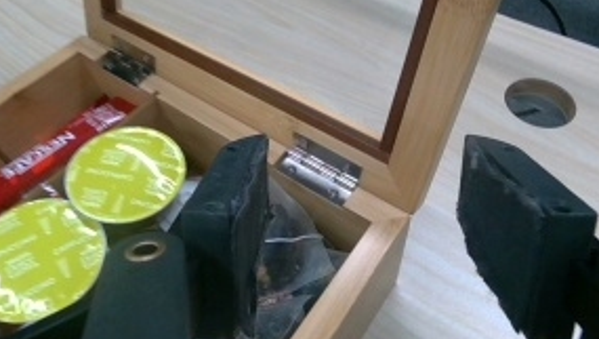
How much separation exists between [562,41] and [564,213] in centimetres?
35.8

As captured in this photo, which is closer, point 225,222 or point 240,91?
point 225,222

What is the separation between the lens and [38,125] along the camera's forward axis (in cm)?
27.8

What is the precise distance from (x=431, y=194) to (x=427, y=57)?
0.462 ft

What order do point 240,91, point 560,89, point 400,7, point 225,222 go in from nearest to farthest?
point 225,222
point 400,7
point 240,91
point 560,89

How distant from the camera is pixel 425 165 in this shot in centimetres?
18.2

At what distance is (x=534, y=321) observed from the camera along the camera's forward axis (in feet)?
0.247

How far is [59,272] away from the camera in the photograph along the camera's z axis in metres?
0.200

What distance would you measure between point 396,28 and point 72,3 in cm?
37.2

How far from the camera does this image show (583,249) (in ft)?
0.231

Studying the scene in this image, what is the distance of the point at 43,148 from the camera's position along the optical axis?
25.5 cm

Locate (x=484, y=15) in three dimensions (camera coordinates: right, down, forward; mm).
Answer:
(61, -50, 144)

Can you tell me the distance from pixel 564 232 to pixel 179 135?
0.732 feet

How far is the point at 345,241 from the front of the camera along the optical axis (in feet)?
0.728

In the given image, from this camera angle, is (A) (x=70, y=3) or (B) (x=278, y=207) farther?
(A) (x=70, y=3)

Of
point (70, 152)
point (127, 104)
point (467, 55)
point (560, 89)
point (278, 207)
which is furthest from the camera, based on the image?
point (560, 89)

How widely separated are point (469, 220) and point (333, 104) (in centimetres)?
12.9

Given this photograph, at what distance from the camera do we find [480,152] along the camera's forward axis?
89mm

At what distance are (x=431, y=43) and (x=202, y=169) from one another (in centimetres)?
16.5

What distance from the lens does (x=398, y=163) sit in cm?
19.0

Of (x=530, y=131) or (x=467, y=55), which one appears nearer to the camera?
(x=467, y=55)

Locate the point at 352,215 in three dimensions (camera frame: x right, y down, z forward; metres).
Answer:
(0.023, 0.020, 0.201)

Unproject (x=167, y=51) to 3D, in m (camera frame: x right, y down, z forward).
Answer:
(-0.072, -0.064, 0.249)
